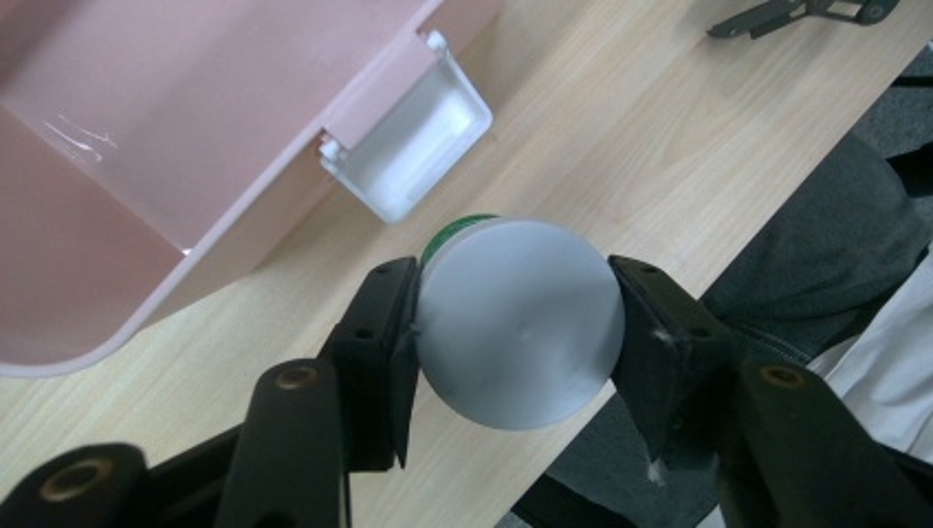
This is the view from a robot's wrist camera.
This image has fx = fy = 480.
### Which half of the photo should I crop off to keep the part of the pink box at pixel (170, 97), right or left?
right

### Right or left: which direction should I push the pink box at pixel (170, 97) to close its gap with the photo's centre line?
right

